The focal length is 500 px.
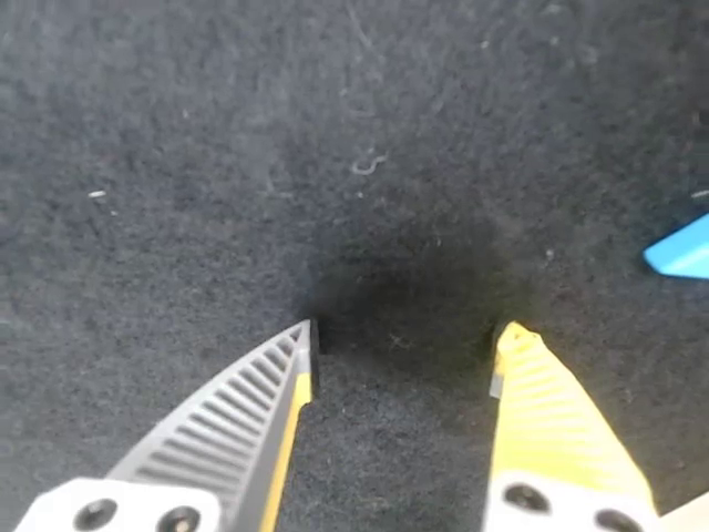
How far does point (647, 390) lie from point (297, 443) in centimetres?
8.8

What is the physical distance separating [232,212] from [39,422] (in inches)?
3.50

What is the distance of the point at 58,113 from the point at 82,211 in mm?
19

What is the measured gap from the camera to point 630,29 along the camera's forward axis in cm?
7.7

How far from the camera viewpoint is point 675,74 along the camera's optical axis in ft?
0.26

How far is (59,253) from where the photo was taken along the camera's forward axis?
0.343 feet

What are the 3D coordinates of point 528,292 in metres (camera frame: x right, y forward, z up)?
(0.039, 0.105, -0.007)

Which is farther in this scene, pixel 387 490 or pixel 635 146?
pixel 387 490

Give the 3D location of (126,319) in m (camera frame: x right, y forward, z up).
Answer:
(-0.049, 0.114, -0.014)

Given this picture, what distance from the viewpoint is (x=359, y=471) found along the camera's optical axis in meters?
0.14

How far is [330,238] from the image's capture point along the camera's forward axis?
9.9cm

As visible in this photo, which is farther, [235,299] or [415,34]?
[235,299]

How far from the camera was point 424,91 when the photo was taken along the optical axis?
8.3 centimetres

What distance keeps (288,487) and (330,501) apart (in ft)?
0.04

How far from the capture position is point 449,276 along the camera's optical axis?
0.339ft

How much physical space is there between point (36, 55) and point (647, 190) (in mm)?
108

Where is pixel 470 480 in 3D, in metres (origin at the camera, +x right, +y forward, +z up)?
(0.036, 0.141, -0.062)

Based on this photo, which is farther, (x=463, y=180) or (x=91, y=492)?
(x=463, y=180)

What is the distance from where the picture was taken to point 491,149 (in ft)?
0.29

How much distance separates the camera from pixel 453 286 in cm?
10.5

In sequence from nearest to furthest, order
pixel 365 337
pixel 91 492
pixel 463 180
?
pixel 91 492 < pixel 463 180 < pixel 365 337

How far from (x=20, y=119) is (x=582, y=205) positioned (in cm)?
10.2

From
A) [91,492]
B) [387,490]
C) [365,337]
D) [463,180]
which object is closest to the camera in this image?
[91,492]
